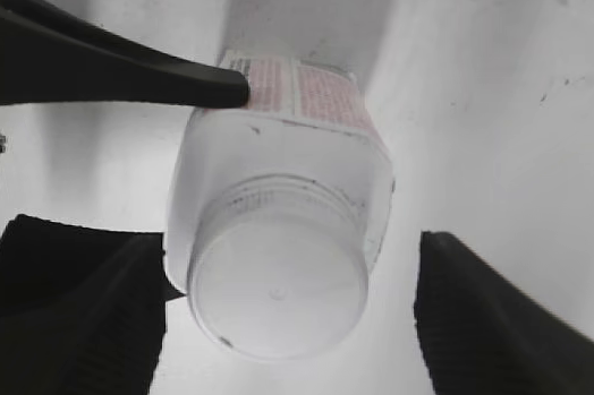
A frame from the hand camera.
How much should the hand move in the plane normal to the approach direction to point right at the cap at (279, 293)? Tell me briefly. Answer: Roughly 0.1 inches to the left and 0.1 inches down.
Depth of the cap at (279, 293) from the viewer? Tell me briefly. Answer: The camera is 4.7 inches from the cap at (279, 293).
